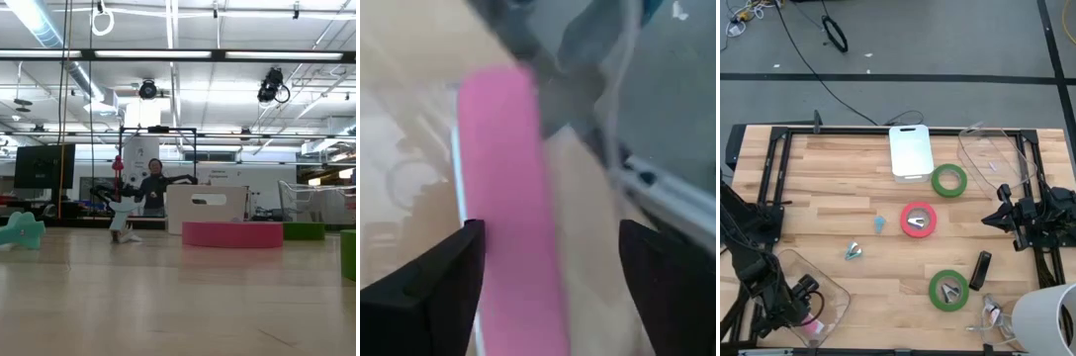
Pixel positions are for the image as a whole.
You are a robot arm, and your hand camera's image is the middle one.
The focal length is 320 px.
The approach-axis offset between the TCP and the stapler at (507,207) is 1cm.
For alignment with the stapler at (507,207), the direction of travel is left.
